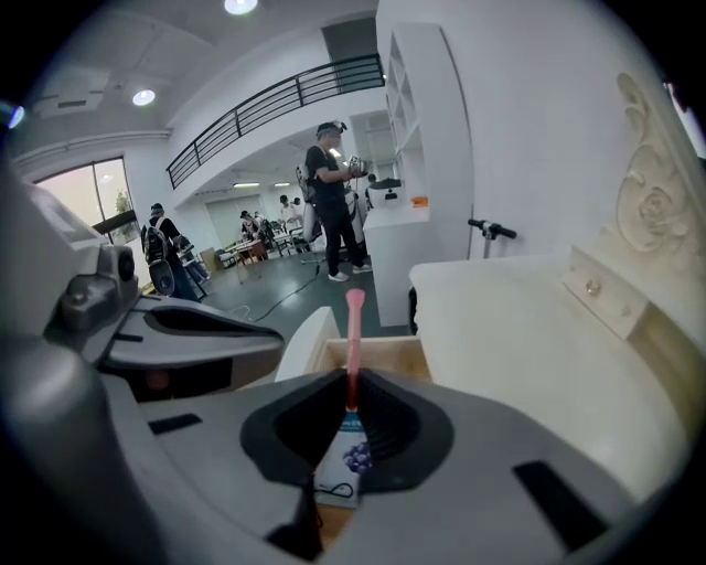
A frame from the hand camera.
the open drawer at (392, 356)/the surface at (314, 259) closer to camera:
The open drawer at (392, 356).
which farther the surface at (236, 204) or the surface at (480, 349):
The surface at (236, 204).
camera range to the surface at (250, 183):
3.70 m.
